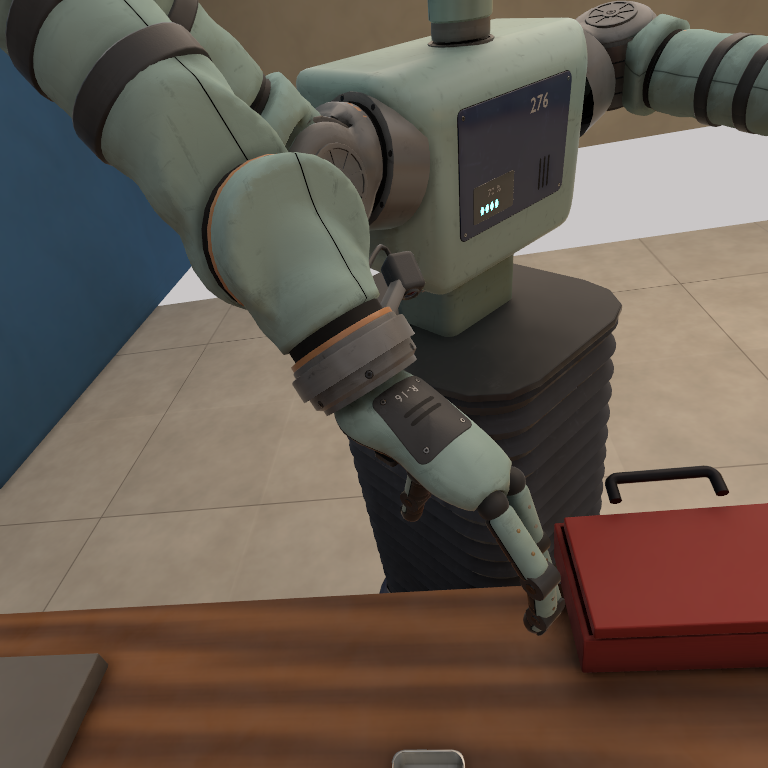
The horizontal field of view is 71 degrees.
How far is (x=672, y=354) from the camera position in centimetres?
213.8

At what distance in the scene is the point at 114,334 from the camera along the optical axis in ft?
9.889

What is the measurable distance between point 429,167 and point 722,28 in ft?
17.154

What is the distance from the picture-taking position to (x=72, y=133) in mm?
2851

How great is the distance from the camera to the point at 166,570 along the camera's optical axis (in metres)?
1.691

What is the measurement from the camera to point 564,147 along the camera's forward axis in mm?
638

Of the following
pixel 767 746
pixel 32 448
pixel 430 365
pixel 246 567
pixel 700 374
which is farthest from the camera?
pixel 32 448

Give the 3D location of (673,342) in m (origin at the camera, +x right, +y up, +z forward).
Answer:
(1.178, 0.169, 2.201)

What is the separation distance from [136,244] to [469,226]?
3.257 meters

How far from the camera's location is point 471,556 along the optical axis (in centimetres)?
82.0

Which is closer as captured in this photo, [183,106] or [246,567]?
[183,106]

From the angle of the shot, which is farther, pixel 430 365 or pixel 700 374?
pixel 700 374

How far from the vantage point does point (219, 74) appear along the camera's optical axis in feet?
0.834

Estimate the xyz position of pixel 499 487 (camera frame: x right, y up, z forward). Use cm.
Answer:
(5.3, -4.8, 24.9)

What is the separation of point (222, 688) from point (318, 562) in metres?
1.094

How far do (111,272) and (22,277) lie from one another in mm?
659

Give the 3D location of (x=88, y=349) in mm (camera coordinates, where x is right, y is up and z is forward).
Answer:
(-1524, 178, 2789)

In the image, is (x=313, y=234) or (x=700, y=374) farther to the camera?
(x=700, y=374)

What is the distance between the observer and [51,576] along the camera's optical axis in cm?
175.4

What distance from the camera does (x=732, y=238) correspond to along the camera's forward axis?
2859mm

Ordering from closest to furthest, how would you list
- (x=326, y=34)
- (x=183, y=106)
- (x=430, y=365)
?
1. (x=183, y=106)
2. (x=430, y=365)
3. (x=326, y=34)

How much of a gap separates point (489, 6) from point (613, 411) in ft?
5.367

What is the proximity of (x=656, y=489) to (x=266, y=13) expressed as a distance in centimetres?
461.2
